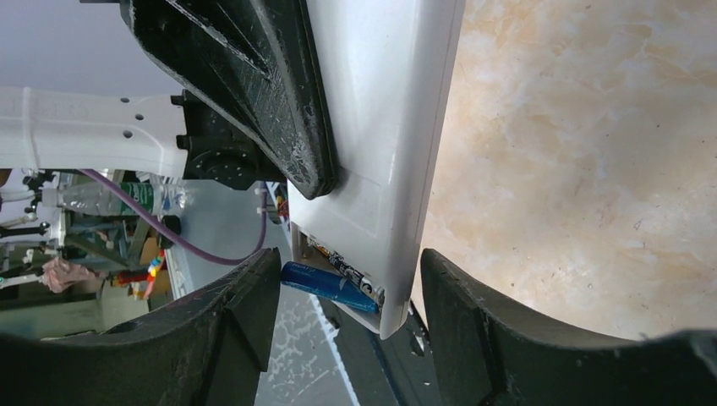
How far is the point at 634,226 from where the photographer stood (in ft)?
0.697

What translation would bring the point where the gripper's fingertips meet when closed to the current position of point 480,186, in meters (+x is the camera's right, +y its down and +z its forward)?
(0.099, -0.035, 0.136)

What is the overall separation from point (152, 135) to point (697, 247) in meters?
0.390

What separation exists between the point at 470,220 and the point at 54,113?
340 mm

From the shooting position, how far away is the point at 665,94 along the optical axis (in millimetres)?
203

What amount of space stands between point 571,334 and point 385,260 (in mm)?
55

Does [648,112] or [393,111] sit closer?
[393,111]

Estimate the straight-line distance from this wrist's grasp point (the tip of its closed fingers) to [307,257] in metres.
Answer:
0.017

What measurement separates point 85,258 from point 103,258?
0.200 m

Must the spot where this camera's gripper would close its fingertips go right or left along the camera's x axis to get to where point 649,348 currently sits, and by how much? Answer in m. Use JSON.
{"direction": "right", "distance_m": 0.034}

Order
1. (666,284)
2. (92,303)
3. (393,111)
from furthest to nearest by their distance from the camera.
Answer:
(92,303) > (666,284) > (393,111)

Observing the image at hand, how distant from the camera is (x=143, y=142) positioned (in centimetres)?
31.4

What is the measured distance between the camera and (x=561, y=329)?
73 mm

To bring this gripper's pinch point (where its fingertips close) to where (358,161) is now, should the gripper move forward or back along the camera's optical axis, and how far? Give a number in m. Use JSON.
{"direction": "back", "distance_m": 0.047}

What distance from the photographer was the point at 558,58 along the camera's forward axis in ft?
0.802

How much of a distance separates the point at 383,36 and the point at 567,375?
7.1cm

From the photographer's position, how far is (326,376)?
411 millimetres

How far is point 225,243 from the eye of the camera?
0.620m

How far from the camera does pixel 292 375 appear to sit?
1.515ft

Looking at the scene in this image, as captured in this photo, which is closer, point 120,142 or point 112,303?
point 120,142

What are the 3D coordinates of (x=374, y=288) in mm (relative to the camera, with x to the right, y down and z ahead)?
(5, 28, 124)

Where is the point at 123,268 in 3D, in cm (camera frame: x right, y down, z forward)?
(-223.3, 59.7, 343.2)

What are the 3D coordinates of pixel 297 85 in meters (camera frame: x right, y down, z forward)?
(-0.016, -0.031, 0.094)

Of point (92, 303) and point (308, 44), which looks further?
point (92, 303)

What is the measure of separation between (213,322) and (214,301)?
1.1cm

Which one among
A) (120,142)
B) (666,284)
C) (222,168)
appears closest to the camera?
(666,284)

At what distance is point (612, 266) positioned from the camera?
0.220m
